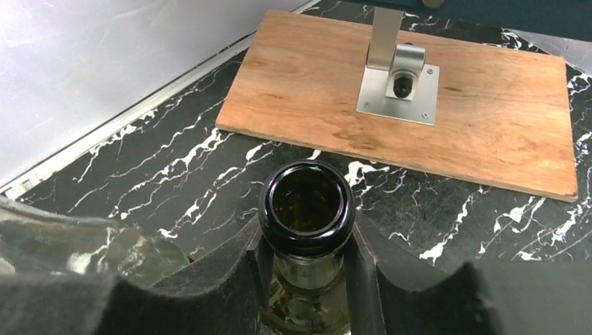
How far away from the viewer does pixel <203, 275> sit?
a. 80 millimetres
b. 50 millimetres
a
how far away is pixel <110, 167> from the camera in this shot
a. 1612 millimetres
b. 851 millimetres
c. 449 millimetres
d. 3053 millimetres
c
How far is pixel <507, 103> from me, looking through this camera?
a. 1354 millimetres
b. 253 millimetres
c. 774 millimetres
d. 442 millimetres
d
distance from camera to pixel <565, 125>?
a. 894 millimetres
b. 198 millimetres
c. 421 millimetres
c
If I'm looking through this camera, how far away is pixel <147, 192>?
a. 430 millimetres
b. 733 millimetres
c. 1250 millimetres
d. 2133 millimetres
a
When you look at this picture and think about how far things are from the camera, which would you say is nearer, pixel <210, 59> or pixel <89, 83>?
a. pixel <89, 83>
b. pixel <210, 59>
a
